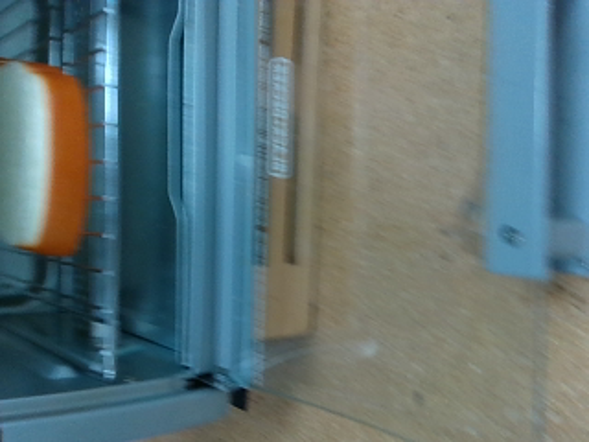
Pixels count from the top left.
Question: Let me know how far beyond point (429, 24) point (28, 297) sits along the viewing direction. Use mm. Reply in plain English.
Answer: Taking point (429, 24) as the reference, point (28, 297) is farther away by 158 millimeters.

Question: Let me know how far beyond point (532, 48) point (240, 155) sits along the viewing direction. Use mm. Reply in plain English.
Answer: Taking point (532, 48) as the reference, point (240, 155) is farther away by 111 millimeters.

Question: How far into the scene is point (374, 137), counting from the camera? Use mm. Reply in plain English.
Answer: From the lens, point (374, 137) is about 325 millimeters away.

Question: Looking at this photo, what's the depth of point (199, 183)? Use mm. Reply in plain English.
Answer: Looking through the camera, point (199, 183) is about 308 millimeters away.

